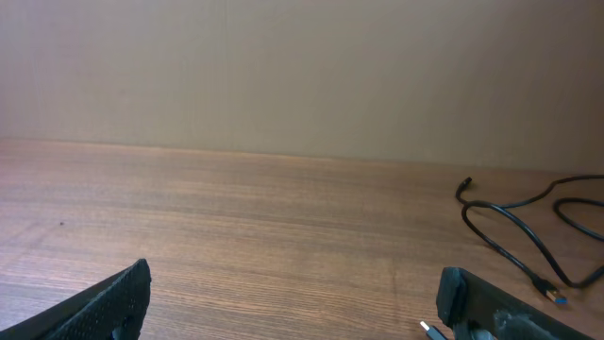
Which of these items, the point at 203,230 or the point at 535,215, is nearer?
the point at 203,230

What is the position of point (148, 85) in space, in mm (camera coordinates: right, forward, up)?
(-304, 615, 169)

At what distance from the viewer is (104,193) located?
1.613 feet

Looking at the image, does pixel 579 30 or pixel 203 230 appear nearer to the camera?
pixel 203 230

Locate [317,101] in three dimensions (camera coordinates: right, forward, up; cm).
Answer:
(3.5, 58.1, 12.8)

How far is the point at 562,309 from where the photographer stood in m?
0.303

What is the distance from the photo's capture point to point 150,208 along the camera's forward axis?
456 millimetres

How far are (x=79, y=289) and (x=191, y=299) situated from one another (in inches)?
4.75

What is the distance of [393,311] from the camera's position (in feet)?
0.983

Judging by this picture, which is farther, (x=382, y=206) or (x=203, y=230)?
(x=382, y=206)

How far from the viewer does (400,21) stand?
0.504 metres

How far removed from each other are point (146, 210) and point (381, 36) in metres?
0.469

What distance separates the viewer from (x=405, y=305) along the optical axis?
0.305m

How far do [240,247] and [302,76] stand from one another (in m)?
0.335

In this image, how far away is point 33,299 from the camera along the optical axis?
306 millimetres

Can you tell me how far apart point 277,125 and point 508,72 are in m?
0.415

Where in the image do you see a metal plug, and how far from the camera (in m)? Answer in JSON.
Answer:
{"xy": [557, 297], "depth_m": 0.311}

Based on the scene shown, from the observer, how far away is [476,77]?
0.524 meters
